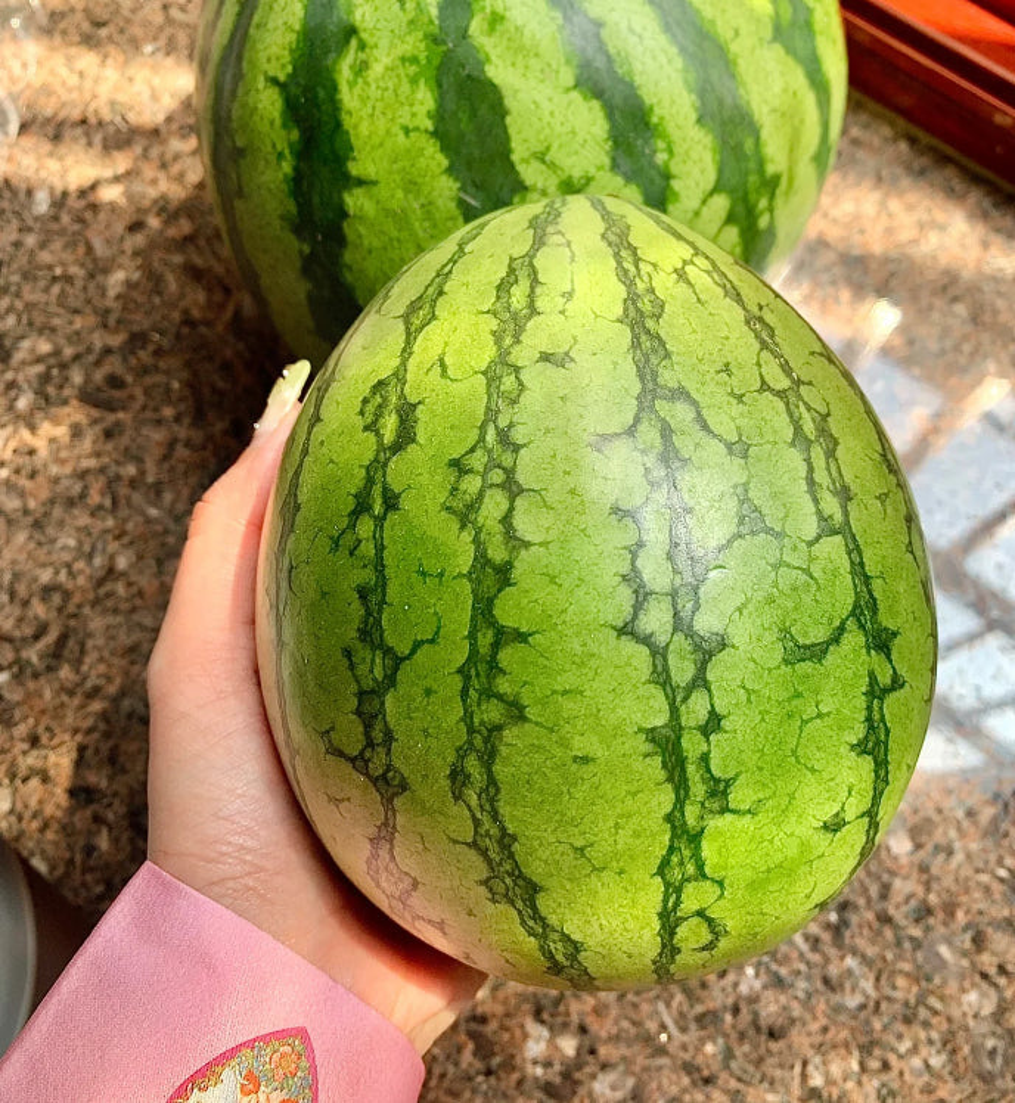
To pick up the watermelon at pixel (593,603), how wide is it across? -> 5.2 inches
How far is the watermelon at pixel (593,603) from where the picture was taken? -> 12.9 inches
